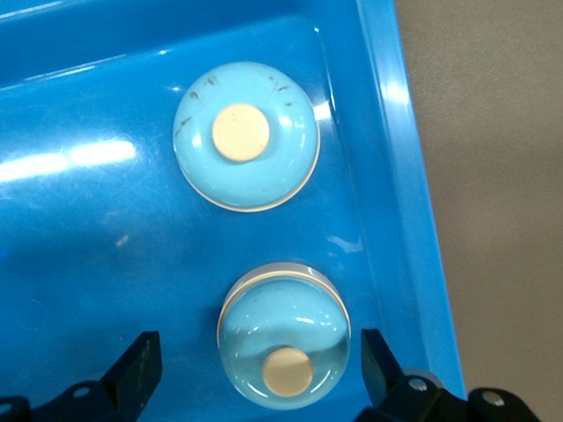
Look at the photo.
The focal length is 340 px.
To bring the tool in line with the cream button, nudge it right.
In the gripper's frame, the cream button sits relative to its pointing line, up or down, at 0.001 m down.
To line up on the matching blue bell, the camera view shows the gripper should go up.
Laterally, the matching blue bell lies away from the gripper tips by 0.003 m to the left.
